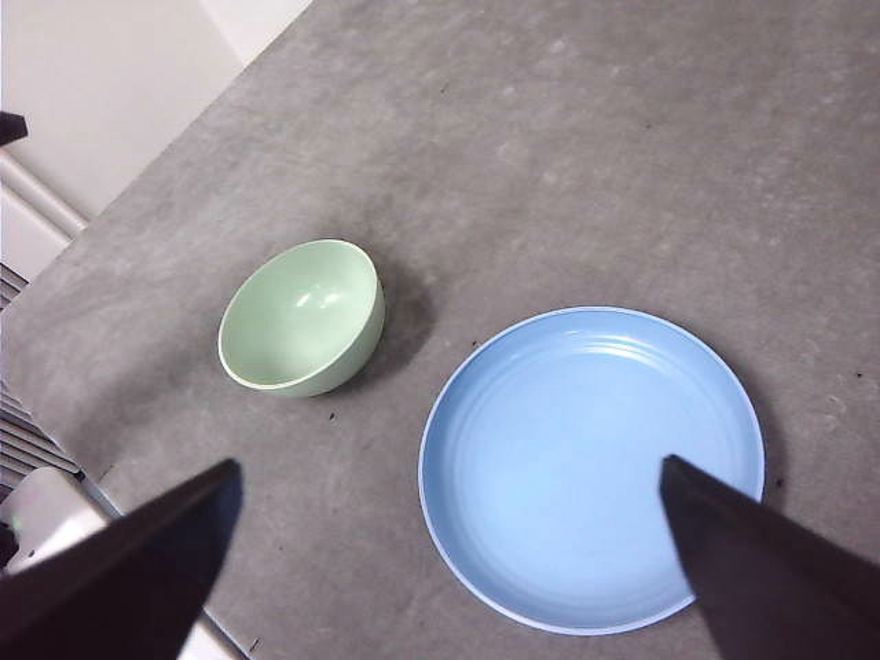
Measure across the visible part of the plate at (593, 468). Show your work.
True span ≈ 20.0 cm
Opposite edges: (492, 606), (679, 328)
Span in the image = sqrt((679 - 492)^2 + (606 - 328)^2) = 335 px
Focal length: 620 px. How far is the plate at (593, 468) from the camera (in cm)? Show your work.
Distance = focal length * true span / span in the image = 620 * 20.0 / 335 = 37.0 cm
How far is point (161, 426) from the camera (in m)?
0.53
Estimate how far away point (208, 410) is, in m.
0.52
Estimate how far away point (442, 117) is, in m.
0.63
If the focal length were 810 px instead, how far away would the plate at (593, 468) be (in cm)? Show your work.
Distance = focal length * true span / span in the image = 810 * 20.0 / 335 = 48.4 cm
